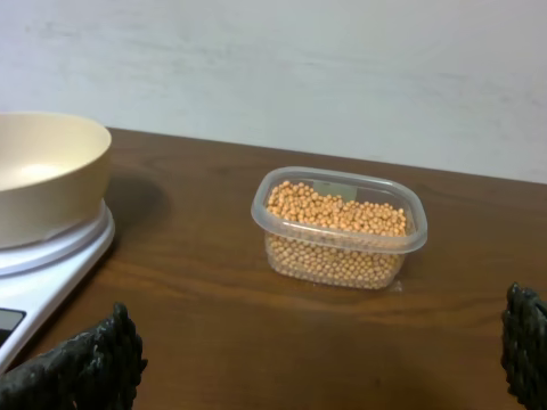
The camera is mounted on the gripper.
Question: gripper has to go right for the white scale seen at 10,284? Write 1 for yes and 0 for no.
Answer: 0

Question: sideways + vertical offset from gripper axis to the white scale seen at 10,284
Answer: left: 0.231 m / down: 0.102 m

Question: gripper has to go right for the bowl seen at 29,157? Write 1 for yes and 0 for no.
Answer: 0

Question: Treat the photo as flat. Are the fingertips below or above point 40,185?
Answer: below

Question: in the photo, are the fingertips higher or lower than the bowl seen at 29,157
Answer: lower

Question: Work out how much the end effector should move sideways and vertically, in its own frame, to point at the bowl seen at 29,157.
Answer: left: 0.286 m / down: 0.040 m

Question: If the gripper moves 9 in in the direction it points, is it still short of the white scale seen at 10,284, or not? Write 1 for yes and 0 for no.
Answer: 0

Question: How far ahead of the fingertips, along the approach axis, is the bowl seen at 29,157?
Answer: 0.282 m

